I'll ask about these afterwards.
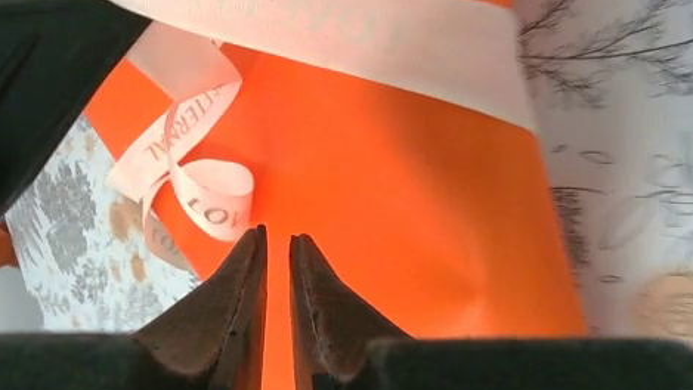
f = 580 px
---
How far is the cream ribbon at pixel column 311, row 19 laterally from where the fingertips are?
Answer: right: 0.9 centimetres
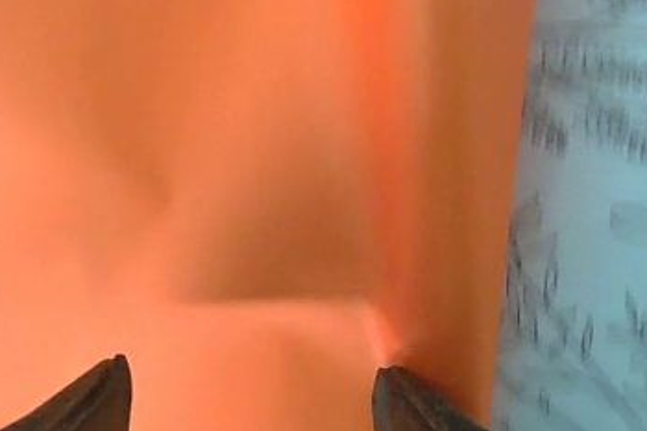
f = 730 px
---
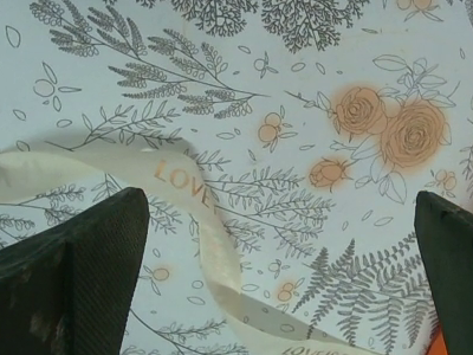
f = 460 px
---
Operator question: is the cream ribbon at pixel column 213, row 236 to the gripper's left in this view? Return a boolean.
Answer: true
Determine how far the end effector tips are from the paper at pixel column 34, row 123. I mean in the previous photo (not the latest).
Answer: 7.4 centimetres
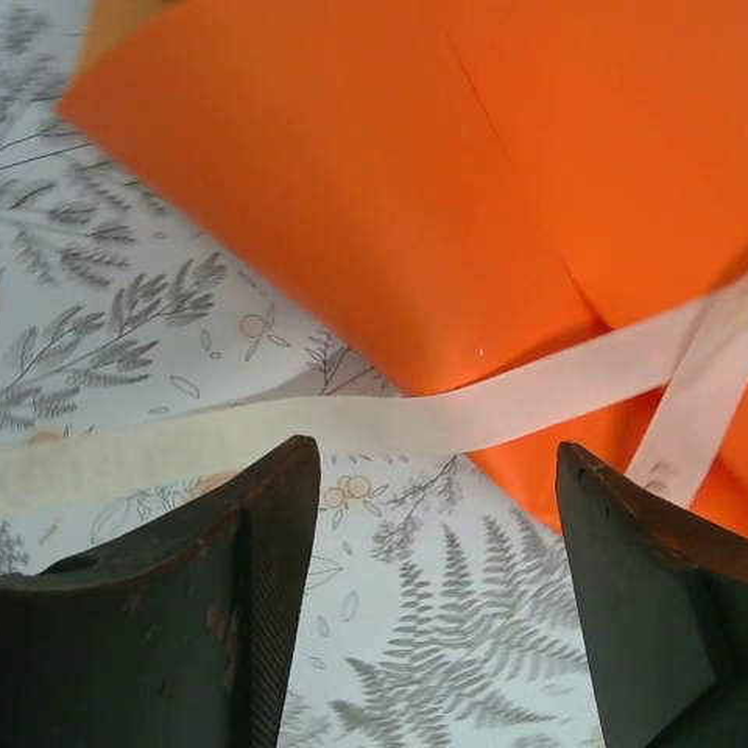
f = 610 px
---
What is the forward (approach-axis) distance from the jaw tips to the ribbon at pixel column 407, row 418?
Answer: 5.5 centimetres
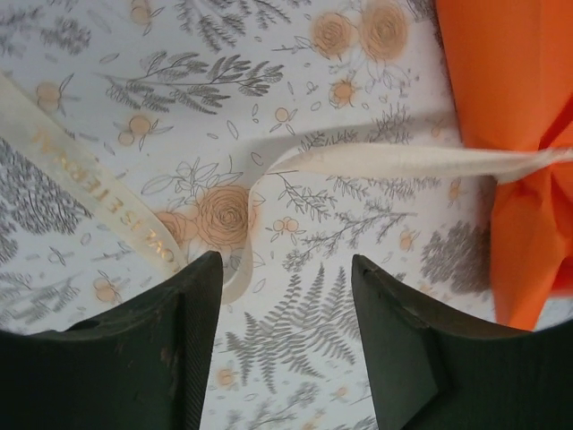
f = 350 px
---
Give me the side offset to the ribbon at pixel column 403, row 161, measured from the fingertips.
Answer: right: 8.1 centimetres
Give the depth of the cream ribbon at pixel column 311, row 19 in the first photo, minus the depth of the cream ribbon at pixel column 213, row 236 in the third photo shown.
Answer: -10.6 centimetres
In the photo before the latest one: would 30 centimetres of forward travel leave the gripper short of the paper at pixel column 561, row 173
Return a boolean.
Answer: false
